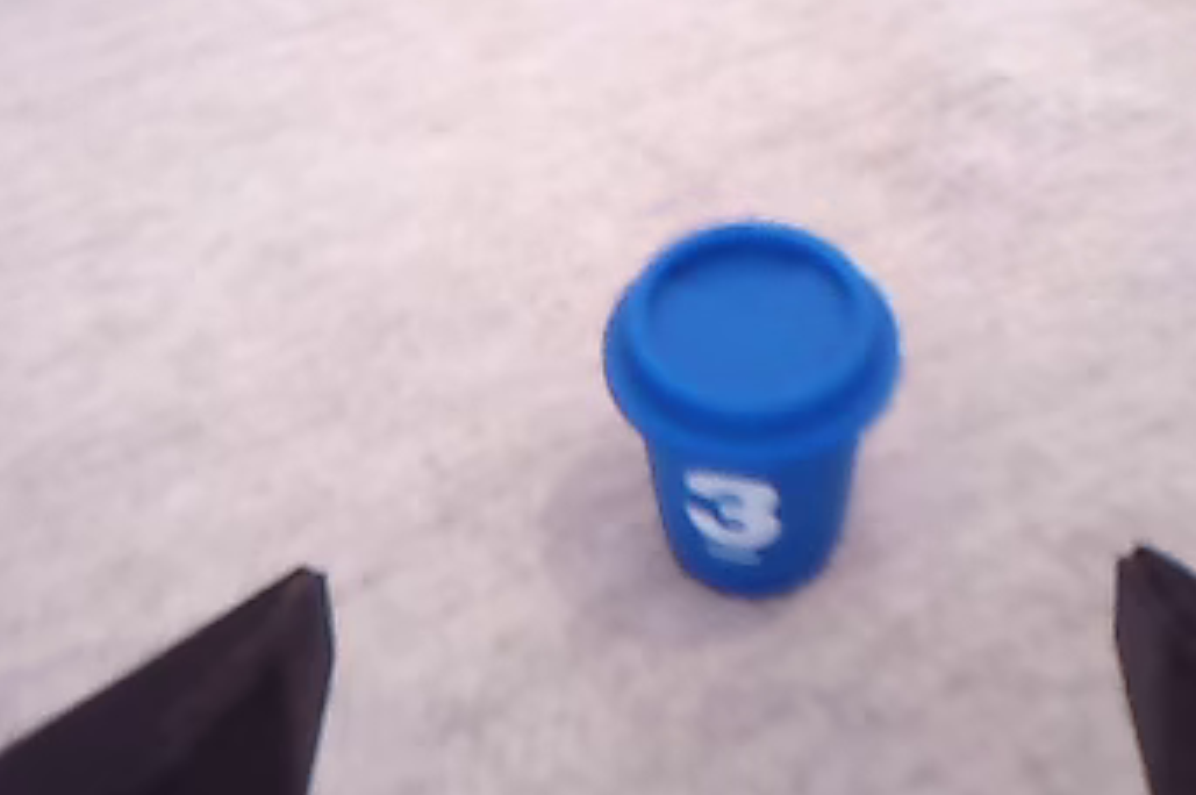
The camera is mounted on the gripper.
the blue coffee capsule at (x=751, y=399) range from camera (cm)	17.5
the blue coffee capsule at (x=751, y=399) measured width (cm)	3.2
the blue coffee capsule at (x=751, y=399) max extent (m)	0.045
